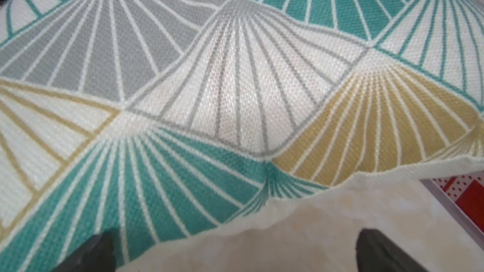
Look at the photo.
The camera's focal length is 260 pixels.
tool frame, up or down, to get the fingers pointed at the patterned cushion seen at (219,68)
up

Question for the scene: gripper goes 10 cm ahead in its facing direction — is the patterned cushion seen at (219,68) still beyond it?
no

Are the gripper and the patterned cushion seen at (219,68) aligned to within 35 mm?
no

